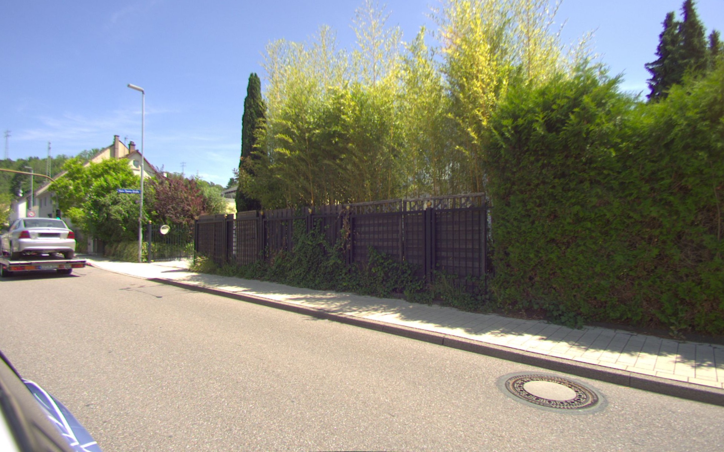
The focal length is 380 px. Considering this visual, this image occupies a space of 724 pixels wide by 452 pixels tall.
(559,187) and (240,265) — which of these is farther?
(240,265)

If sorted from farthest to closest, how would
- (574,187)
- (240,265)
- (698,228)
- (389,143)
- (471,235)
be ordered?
(240,265) → (389,143) → (471,235) → (574,187) → (698,228)

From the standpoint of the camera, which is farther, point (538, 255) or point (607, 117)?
point (538, 255)

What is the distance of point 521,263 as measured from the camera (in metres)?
5.96

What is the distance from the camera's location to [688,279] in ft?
15.3

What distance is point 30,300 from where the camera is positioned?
8.45m

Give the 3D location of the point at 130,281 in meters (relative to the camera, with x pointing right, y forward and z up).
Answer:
(-7.28, 12.15, -1.78)

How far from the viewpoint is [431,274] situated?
7.24 m

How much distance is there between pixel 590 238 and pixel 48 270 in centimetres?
1453

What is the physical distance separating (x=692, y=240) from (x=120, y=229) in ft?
71.4

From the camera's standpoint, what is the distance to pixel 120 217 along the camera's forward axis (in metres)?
18.9

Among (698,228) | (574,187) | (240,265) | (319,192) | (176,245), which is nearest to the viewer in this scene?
(698,228)

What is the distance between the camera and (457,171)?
7.73 meters

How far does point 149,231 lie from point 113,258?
467cm

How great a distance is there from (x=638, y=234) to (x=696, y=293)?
2.95ft

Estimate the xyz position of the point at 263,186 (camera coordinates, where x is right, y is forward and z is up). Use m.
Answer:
(-2.68, 10.90, 1.08)

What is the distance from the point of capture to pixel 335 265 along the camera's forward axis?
888cm

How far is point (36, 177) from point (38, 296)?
907 inches

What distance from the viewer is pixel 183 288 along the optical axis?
10.1m

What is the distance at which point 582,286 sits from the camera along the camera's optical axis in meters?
5.42

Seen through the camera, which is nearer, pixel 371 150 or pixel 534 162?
pixel 534 162

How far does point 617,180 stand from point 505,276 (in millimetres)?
2061

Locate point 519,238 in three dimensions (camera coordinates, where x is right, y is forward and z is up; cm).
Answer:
(256, 590, -21)
